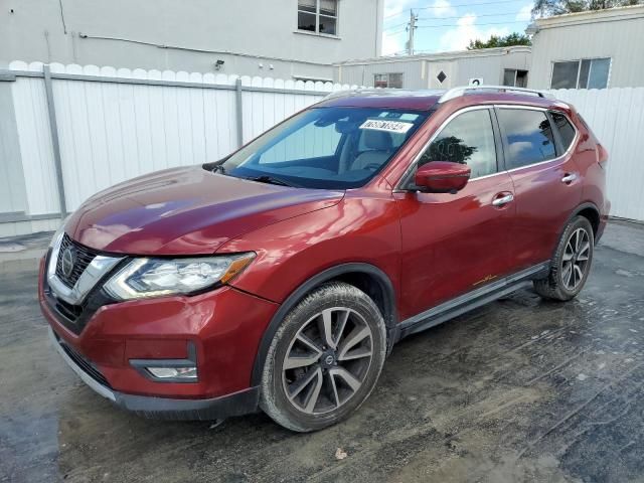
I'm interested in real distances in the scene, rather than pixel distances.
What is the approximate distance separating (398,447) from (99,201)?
2.13m

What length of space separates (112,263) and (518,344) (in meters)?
2.95

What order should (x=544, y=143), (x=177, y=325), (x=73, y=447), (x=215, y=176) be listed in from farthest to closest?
(x=544, y=143), (x=215, y=176), (x=73, y=447), (x=177, y=325)

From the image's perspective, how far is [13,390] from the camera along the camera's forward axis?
306cm

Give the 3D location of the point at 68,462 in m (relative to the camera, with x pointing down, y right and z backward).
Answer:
(1.07, -1.22, -2.44)

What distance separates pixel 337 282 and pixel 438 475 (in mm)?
1042

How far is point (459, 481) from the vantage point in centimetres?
235

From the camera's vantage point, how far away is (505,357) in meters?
3.57

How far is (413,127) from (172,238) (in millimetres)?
1634

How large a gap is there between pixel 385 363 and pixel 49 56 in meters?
13.5

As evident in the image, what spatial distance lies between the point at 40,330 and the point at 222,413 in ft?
7.62

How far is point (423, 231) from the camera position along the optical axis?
291 cm

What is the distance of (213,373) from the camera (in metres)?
2.21

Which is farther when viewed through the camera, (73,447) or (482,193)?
(482,193)

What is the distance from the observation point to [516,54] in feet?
63.5

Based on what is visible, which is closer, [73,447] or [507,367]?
[73,447]

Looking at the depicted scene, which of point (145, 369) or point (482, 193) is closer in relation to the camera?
point (145, 369)

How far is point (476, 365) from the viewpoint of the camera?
345 cm

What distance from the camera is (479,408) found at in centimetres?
294

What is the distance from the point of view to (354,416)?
2.84 m

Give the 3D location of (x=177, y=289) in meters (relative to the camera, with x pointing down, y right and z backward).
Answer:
(0.20, -0.62, -2.16)

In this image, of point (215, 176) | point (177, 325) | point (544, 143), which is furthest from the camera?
point (544, 143)

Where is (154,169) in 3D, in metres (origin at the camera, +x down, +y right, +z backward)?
(-1.05, -2.44, -7.32)
